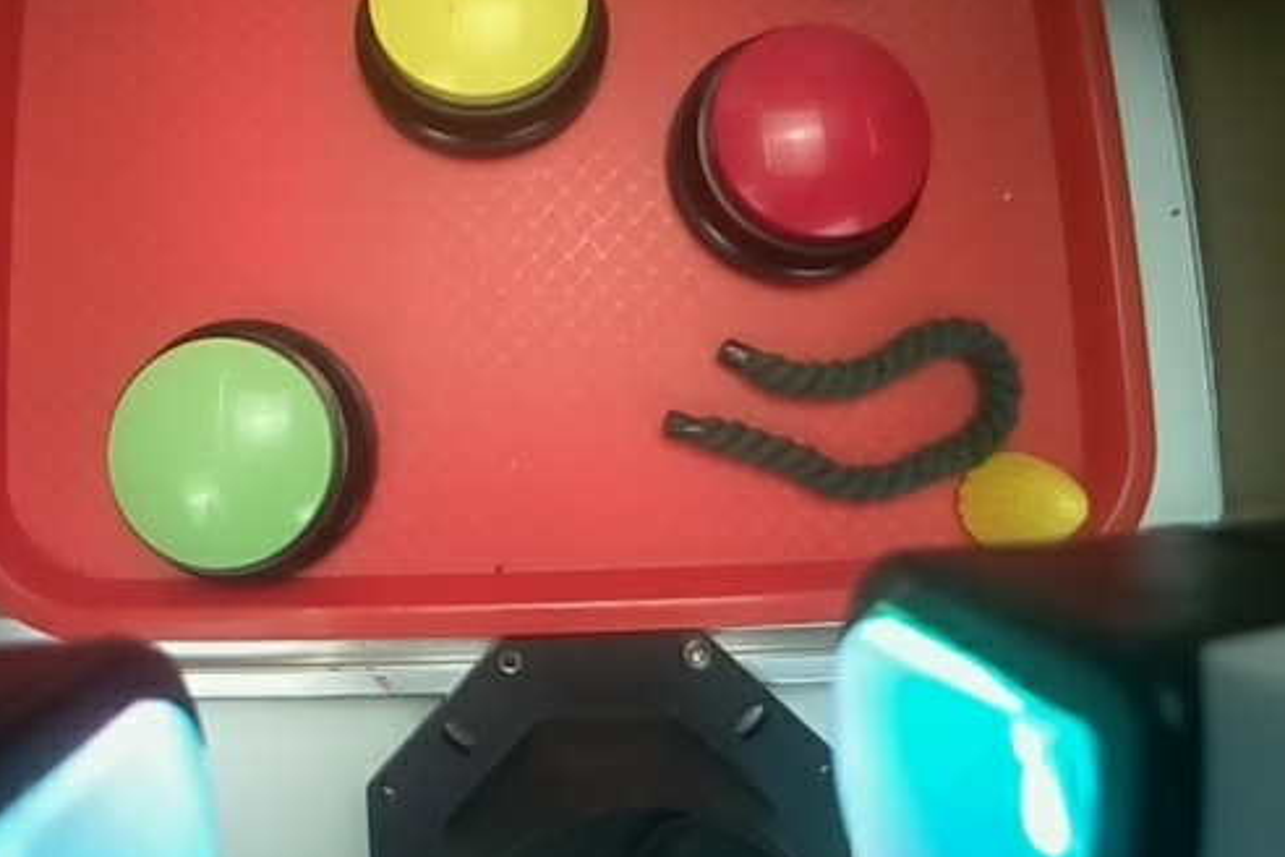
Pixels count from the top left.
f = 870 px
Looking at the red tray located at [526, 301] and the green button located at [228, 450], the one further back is the red tray.
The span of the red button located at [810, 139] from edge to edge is 2.9 inches.
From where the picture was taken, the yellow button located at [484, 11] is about 10.6 inches away.
